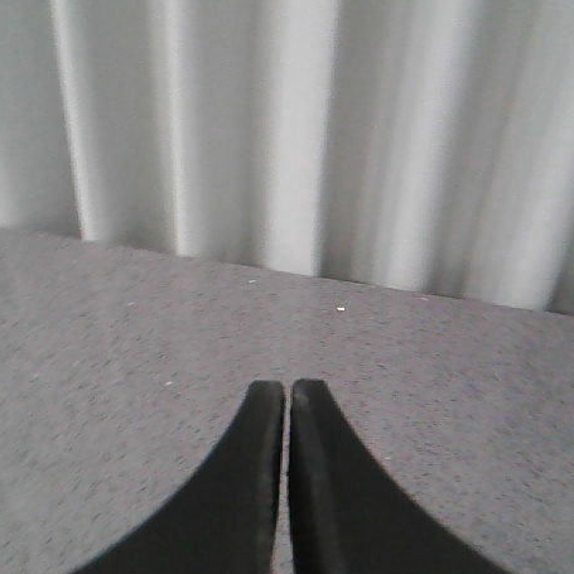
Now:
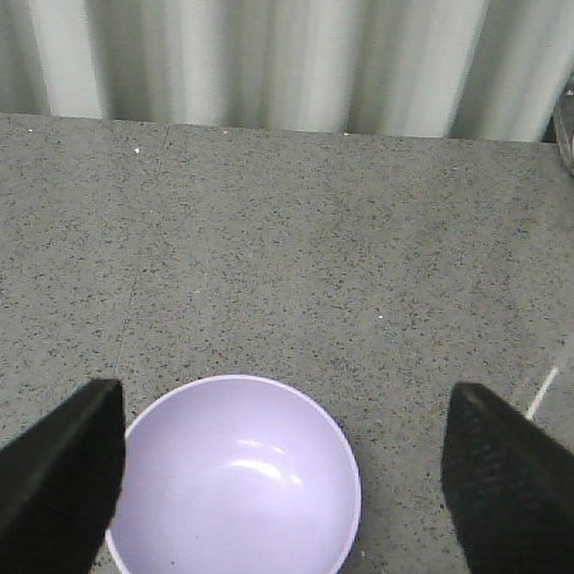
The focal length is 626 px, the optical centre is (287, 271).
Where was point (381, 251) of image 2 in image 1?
out of view
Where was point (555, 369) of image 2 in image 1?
out of view
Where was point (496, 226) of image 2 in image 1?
out of view
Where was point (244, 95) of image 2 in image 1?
[447, 268]
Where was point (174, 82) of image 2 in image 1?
[384, 251]
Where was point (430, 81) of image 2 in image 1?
out of view
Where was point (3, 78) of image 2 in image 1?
[237, 234]
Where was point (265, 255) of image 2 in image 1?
[463, 429]
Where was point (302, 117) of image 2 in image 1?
[503, 296]
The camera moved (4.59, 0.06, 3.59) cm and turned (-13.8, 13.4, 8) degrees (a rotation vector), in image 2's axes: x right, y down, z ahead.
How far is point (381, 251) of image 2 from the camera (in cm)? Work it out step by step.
In image 1: out of view, so can't triangulate
Depth by eye ≈ 54.9 cm
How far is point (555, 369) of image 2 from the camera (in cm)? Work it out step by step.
In image 1: out of view, so can't triangulate
Depth by eye ≈ 47.3 cm
